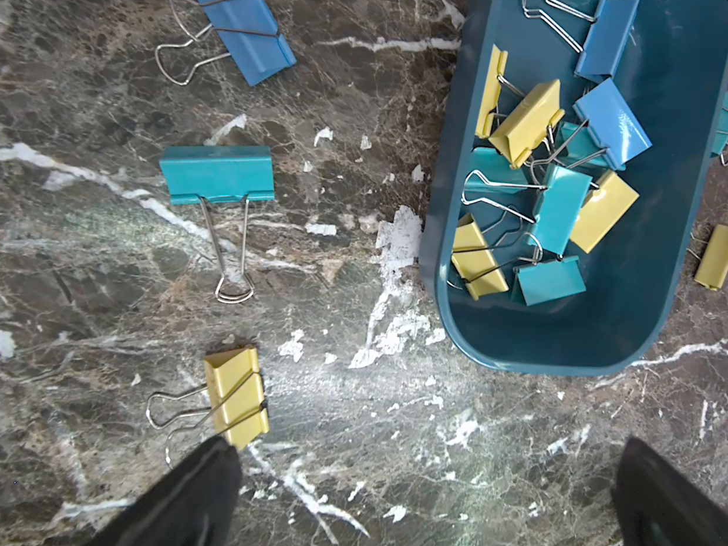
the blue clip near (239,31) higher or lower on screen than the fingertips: higher
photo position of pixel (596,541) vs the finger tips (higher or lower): lower
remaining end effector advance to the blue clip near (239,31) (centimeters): 14.4
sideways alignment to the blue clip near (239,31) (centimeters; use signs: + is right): -8.6
